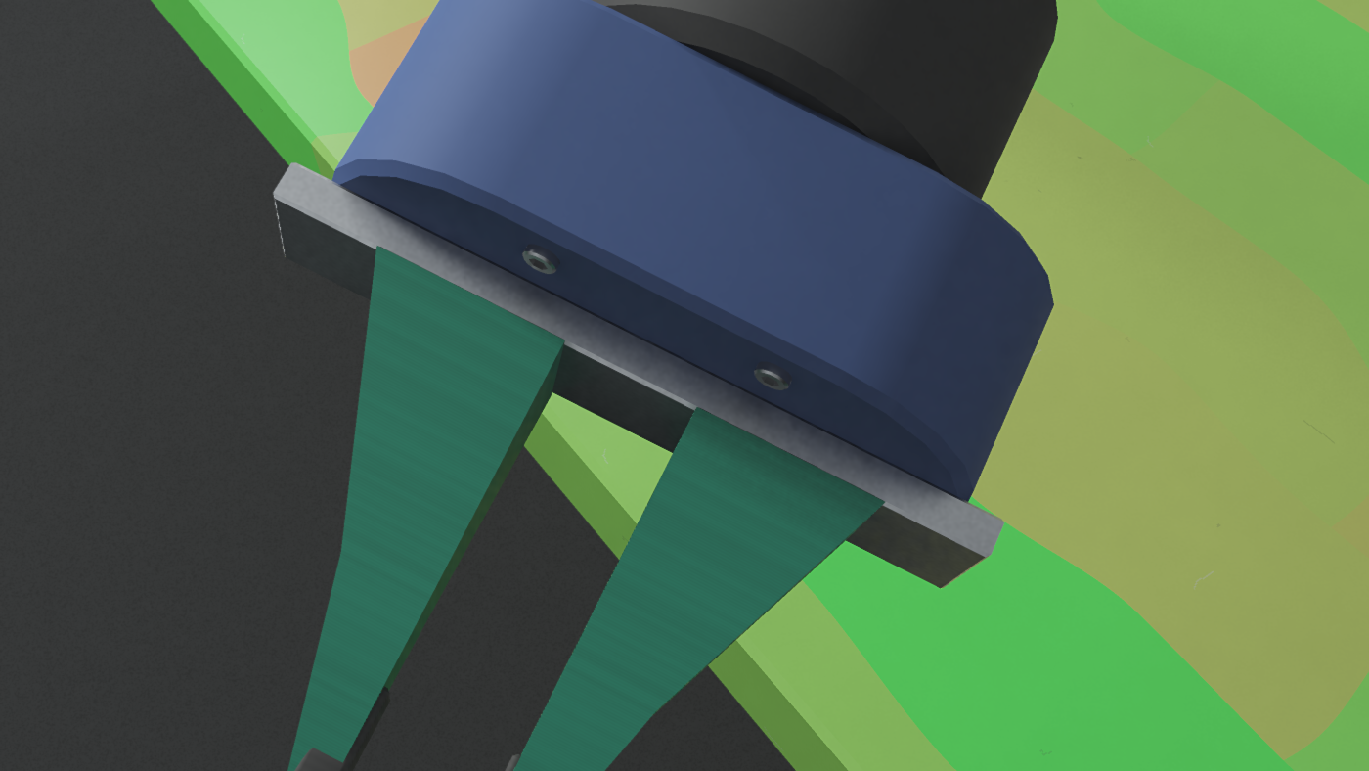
[INFO] the spot at (1063, 287) or the spot at (608, 334) farther away: The spot at (1063, 287).
[INFO] the spot at (837, 475) distance from viewpoint: 9.5 inches.
[INFO] direct distance the spot at (680, 667)–the spot at (1063, 287): 10.5 inches.
[INFO] the spot at (623, 601) depth from viewpoint: 9.3 inches.
[INFO] line length the spot at (630, 695) to the spot at (623, 601): 0.5 inches.
[INFO] farther one between the spot at (680, 667) and the spot at (680, 701): The spot at (680, 701).
